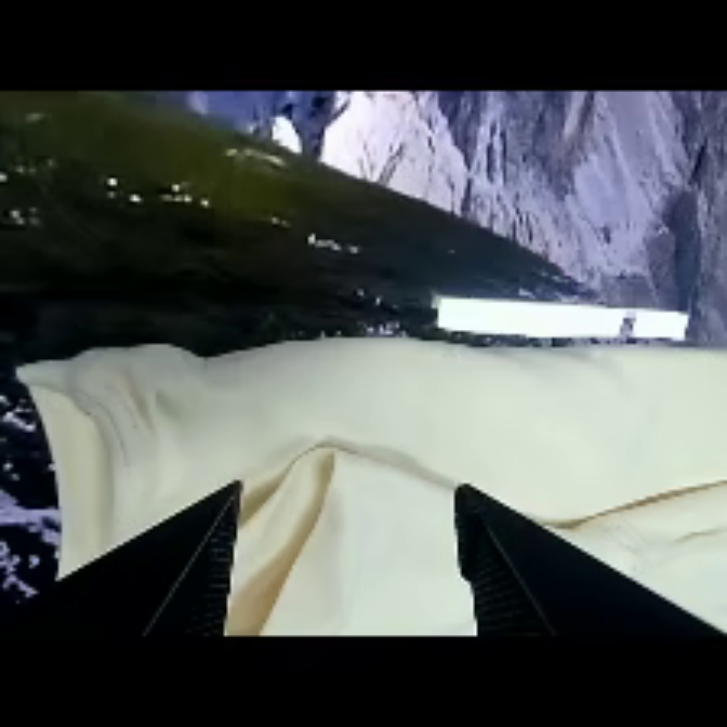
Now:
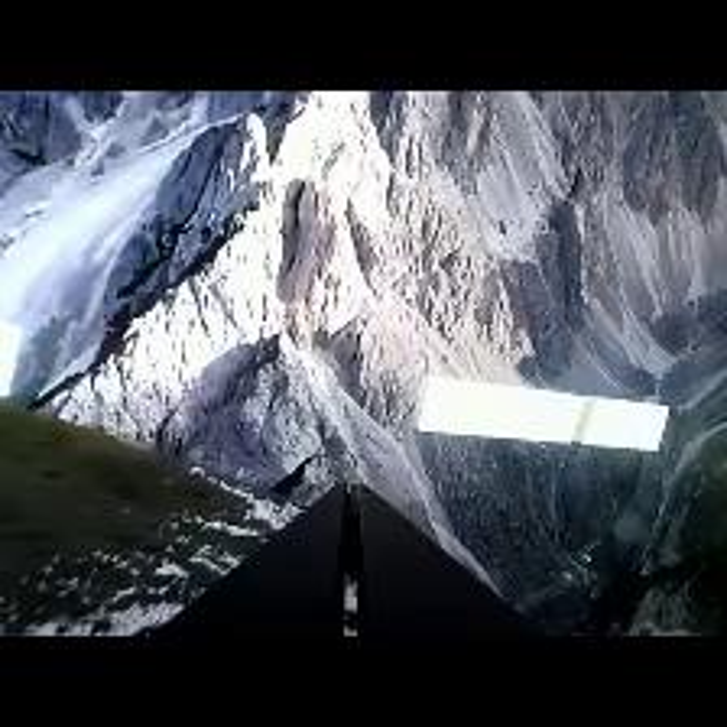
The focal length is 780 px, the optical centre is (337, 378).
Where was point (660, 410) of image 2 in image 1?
out of view
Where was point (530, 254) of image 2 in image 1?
[640, 264]
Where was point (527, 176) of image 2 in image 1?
[639, 163]
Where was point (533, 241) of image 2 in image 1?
[644, 247]
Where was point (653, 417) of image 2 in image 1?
out of view
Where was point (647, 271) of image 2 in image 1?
out of view
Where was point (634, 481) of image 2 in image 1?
out of view
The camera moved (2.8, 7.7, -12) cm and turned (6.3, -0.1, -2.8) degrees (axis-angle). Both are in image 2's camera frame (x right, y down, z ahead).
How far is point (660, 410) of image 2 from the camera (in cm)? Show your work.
Same point in image 1: out of view, so can't triangulate
Estimated depth: about 61.7 cm
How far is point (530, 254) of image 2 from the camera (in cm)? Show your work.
Same point in image 1: (640, 264)
Lens distortion: small
Without the rotation = (640, 264) rotated by (-6.3, 0.1, 2.8) degrees = (642, 365)
Shift in x = 642 - 530 = 112 px
Pixels from centre = 642 - 337 = 305 px
Depth = (focal length * move right - pixels from centre * move ahead) / shift = (780 * 2.8 - 305 * (-12)) / 112 = (2184 - (-3660)) / 112 = 5844 / 112 = 52.2 cm
